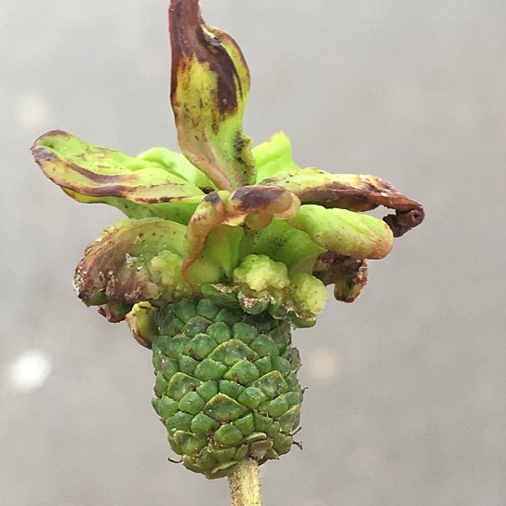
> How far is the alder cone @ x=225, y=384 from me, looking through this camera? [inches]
roughly 4.2 in
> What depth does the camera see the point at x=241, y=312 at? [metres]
roughly 0.112 m
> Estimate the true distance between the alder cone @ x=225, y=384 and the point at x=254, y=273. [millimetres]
roughly 10 mm
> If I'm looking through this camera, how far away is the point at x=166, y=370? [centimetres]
roughly 11.1 cm
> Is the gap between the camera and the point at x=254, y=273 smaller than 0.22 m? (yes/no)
yes
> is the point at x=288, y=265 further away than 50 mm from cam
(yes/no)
yes
